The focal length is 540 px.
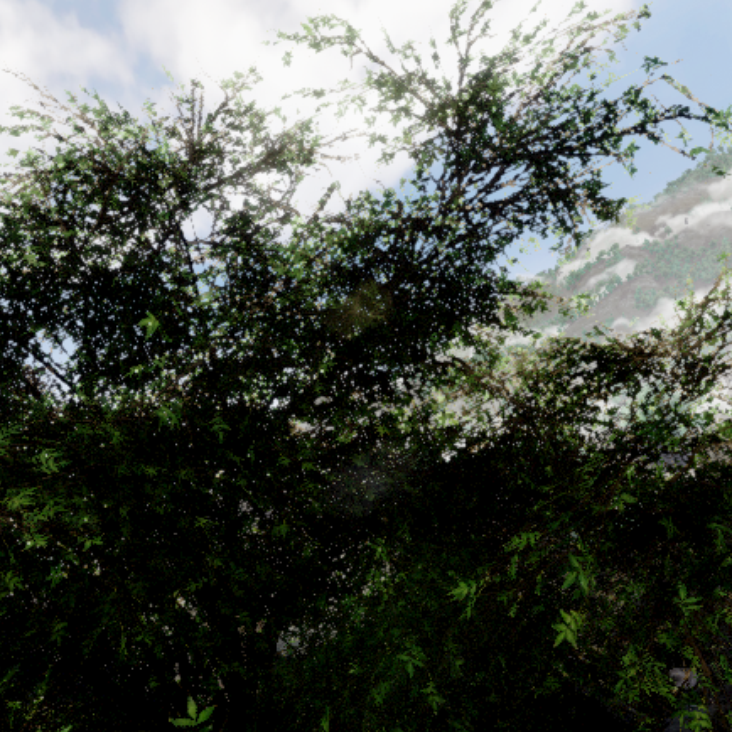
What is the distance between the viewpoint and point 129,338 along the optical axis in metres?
4.34

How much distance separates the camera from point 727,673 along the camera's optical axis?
84.3 inches

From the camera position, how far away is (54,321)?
4.31 m

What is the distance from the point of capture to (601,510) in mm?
2553

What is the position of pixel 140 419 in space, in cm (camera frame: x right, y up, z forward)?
(-134, -32, 319)

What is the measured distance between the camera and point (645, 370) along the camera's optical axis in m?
6.75

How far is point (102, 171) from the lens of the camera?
4568mm

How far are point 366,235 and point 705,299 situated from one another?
3.42 m

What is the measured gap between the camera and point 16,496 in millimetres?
2599

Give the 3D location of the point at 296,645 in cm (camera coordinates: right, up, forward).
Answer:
(-436, -1745, 3317)

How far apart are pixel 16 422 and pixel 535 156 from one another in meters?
3.51

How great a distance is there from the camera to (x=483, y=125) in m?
3.12

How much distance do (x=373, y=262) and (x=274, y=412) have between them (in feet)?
3.91

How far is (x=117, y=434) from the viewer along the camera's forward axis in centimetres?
299

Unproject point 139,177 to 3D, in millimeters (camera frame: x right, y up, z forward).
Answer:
(-1977, 1636, 4756)
